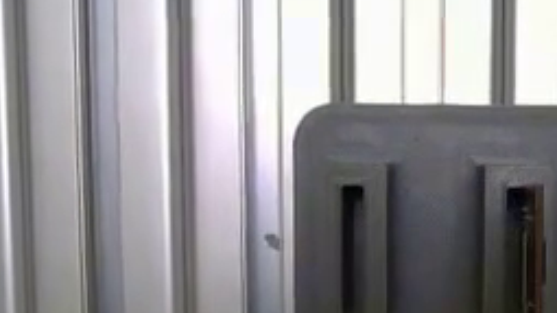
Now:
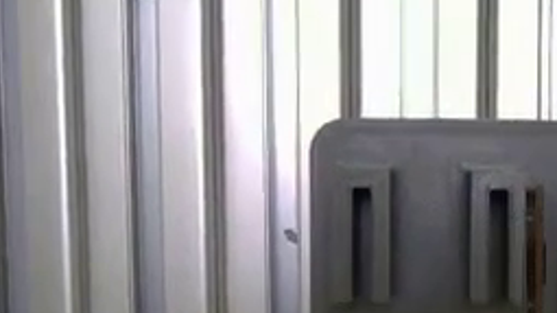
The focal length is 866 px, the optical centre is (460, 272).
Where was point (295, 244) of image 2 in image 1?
[277, 248]
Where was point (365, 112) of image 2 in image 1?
[360, 95]
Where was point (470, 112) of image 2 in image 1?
[483, 96]
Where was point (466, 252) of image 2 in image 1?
[478, 263]
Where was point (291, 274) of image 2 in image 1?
[272, 282]
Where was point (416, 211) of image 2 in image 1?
[418, 214]
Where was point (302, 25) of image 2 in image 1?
out of view
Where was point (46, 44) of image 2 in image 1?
out of view
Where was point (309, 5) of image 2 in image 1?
out of view
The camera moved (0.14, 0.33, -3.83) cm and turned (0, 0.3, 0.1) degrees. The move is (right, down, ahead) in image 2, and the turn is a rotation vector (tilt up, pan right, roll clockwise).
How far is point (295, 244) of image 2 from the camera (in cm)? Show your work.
Same point in image 1: (277, 248)
Lens distortion: small
Corrected for the turn = (277, 248) rotated by (0, -0.3, -0.1) degrees = (272, 248)
Shift in x = 272 - 295 = -23 px
Pixels from centre = 272 - 460 = -188 px
Depth = (focal length · move right - pixels from centre · move ahead) / shift = (866 · 0.14 - (-188) · (-3.83)) / (-23) = (121.24 - 720.04) / (-23) = -598.8 / (-23) = 26.0 cm
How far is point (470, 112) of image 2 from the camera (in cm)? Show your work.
Same point in image 1: (483, 96)
Lens distortion: small
Corrected for the turn = (483, 96) rotated by (0, -0.3, -0.1) degrees = (478, 96)
Shift in y = 96 - 112 = -16 px
Pixels from centre = 96 - 272 = -176 px
Depth = (focal length · move down - pixels from centre · move ahead) / shift = (866 · 0.33 - (-176) · (-3.83)) / (-16) = (285.78 - 674.08) / (-16) = -388.3 / (-16) = 24.3 cm
